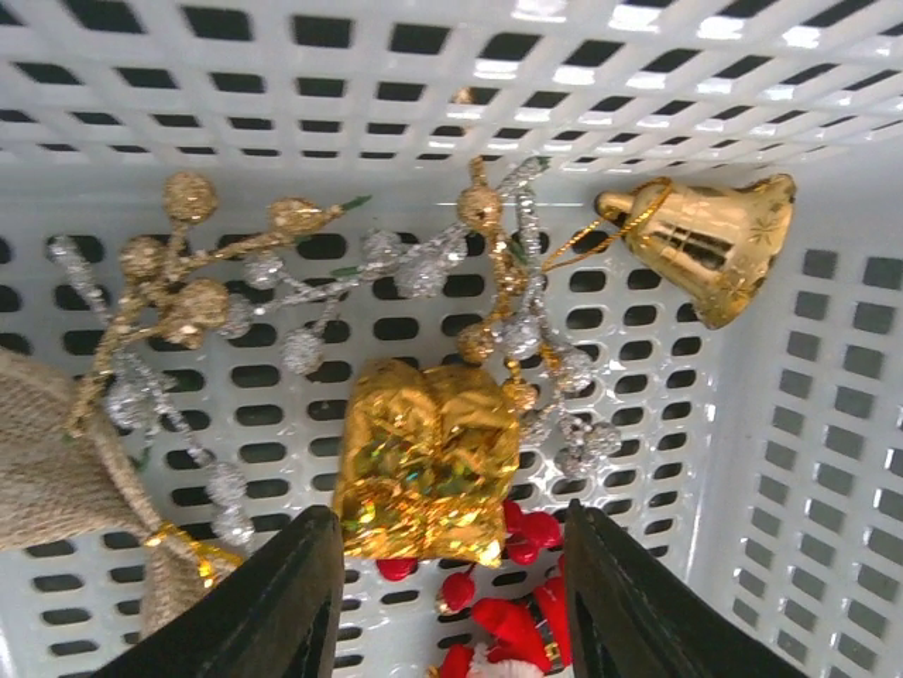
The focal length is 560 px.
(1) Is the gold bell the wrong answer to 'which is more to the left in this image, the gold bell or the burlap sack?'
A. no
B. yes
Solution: B.
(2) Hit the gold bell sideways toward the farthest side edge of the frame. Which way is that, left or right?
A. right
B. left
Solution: B.
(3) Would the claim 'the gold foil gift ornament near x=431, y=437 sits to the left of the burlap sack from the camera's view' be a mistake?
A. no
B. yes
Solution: B.
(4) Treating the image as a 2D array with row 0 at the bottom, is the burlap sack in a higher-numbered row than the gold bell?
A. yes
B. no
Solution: B.
